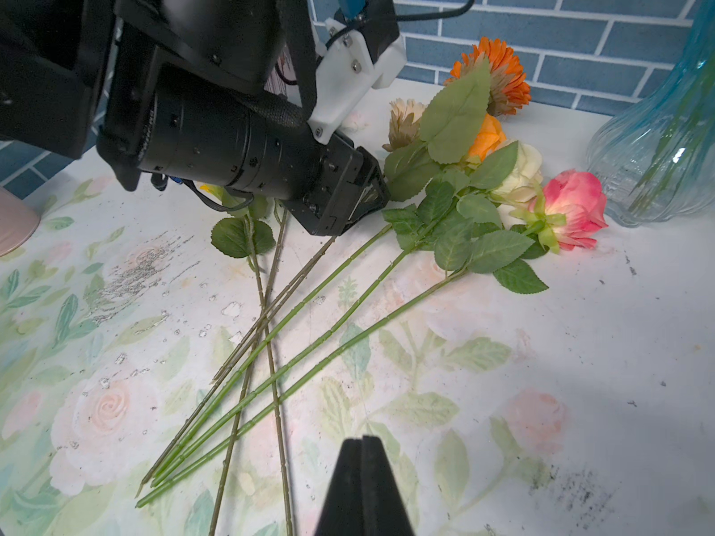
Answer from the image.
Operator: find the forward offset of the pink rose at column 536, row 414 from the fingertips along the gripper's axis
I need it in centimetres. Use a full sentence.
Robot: Projected onto the approach axis, the distance from the fingertips to the pink rose at column 536, row 414 comes to 11.2 cm.
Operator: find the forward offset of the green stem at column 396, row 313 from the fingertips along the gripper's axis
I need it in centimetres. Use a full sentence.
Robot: Projected onto the approach axis, the distance from the fingertips to the green stem at column 396, row 313 comes to 19.5 cm.
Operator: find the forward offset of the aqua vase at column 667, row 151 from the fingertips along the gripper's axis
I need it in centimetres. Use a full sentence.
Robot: Projected onto the approach axis, the distance from the fingertips to the aqua vase at column 667, row 151 comes to 21.2 cm.
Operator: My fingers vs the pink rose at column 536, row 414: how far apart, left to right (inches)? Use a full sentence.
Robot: The left/right displacement of the pink rose at column 536, row 414 relative to the tool tip is 5.7 in to the right.
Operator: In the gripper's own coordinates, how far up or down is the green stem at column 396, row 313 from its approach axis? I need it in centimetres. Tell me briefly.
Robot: Go 7.8 cm down.
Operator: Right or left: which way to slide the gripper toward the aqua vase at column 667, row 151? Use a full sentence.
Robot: Compared with the jaws, the aqua vase at column 667, row 151 is off to the right.
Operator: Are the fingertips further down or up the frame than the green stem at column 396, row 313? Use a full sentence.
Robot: The fingertips are further down in the frame.
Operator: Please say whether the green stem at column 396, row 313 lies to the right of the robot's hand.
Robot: yes
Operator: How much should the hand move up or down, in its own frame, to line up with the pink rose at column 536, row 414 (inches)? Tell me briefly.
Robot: Go 4.5 in down.
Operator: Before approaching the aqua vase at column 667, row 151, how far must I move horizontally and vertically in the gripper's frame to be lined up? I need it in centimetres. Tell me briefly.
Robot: Shift 26.2 cm to the right and 6.4 cm up.
